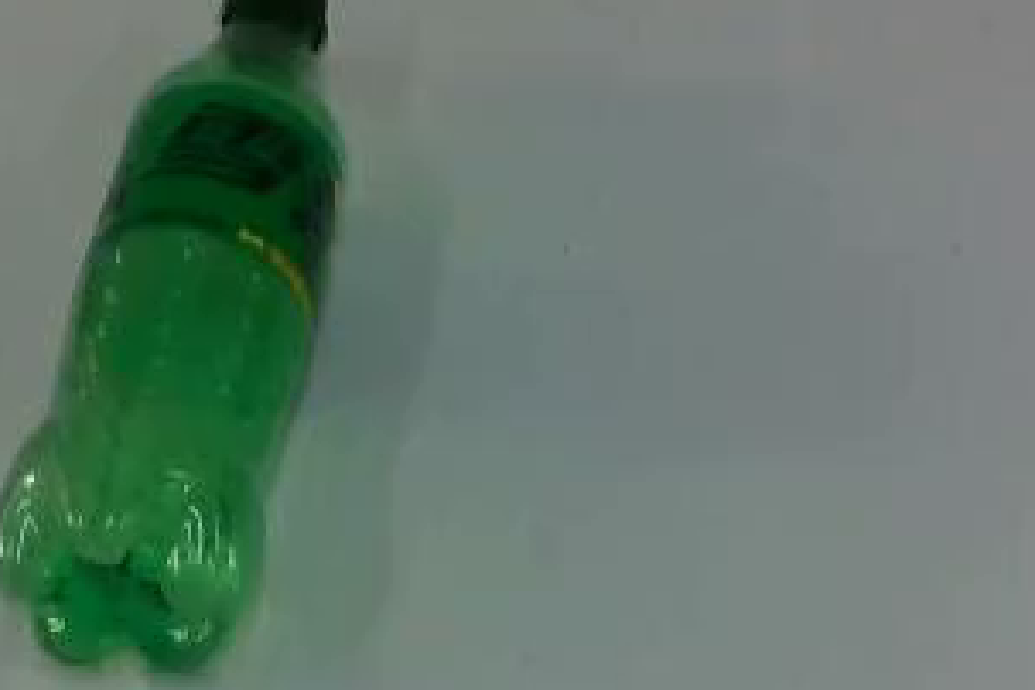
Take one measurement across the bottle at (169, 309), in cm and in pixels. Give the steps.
Real size ≈ 6.0 cm
Opposite edges: (79, 289), (312, 341)
Apparent size = √((312 - 79)² + (341 - 289)²) = 239 px
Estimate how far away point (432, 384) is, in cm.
55.8
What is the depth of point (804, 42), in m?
0.65
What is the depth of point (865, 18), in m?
0.66
